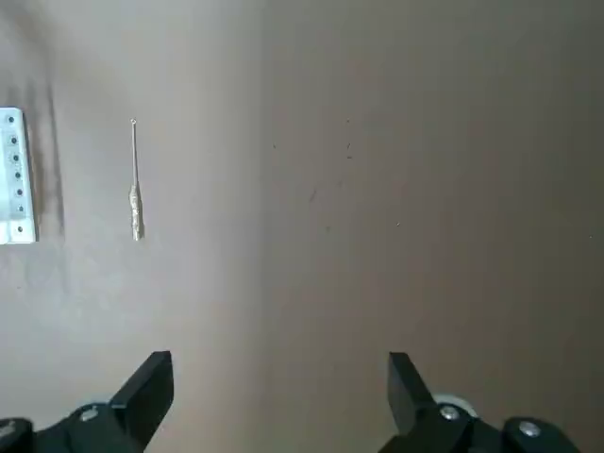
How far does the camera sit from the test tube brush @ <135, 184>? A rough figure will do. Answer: Roughly 60 centimetres from the viewpoint.
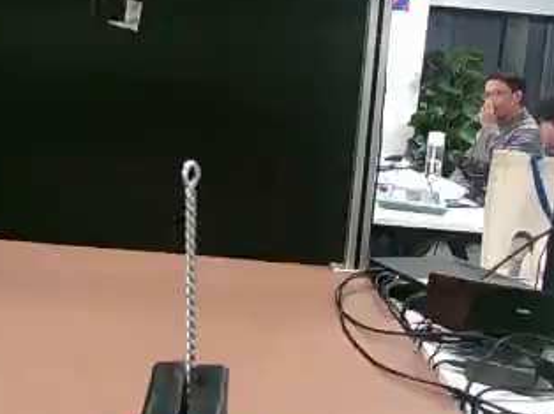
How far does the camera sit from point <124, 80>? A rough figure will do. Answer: Roughly 133 centimetres from the viewpoint.
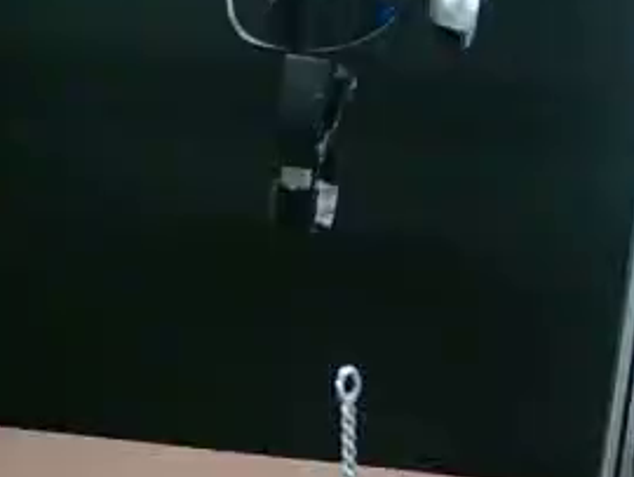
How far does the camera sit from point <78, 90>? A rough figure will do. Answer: Roughly 140 centimetres from the viewpoint.
